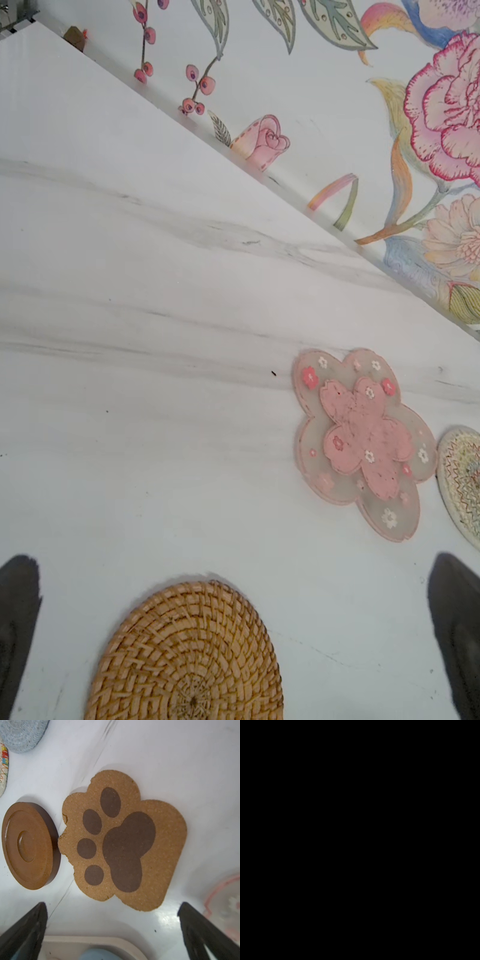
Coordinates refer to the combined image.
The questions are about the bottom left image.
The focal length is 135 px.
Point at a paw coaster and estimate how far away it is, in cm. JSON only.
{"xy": [123, 838], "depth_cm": 11.9}
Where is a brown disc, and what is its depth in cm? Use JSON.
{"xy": [29, 845], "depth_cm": 17.5}
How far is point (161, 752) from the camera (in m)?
0.101
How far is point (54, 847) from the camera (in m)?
0.156
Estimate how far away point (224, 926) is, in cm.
9.6
